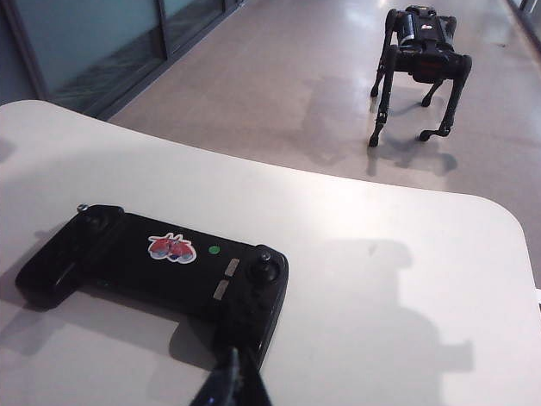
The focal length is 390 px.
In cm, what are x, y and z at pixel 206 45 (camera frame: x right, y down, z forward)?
(-42.3, -104.0, 259.4)

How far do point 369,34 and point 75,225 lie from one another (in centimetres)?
294.0

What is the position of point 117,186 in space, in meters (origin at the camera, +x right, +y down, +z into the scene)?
(-0.181, -0.019, 0.466)

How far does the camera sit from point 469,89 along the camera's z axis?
89.13 inches

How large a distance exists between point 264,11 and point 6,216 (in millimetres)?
3147

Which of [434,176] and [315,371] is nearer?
[315,371]

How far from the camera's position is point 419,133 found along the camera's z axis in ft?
6.209

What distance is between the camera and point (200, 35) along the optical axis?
104.33 inches

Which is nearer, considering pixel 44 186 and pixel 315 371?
pixel 315 371

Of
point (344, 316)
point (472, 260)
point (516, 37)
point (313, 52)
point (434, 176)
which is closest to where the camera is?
point (344, 316)

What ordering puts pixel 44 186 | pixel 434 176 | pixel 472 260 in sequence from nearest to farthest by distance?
pixel 472 260, pixel 44 186, pixel 434 176

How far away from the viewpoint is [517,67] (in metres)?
2.525

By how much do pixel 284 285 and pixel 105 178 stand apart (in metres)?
0.272

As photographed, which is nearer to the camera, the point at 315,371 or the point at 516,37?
the point at 315,371

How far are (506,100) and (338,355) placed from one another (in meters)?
2.345

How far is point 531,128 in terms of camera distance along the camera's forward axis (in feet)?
6.453

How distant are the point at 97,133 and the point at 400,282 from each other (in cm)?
43.4

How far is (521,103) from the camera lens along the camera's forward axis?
7.077ft

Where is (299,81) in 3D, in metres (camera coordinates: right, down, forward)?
(0.167, -0.700, 2.257)

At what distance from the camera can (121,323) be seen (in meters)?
0.338

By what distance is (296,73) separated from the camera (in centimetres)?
233.5

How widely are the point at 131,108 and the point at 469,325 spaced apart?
192.1 cm

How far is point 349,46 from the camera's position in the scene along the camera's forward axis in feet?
8.797
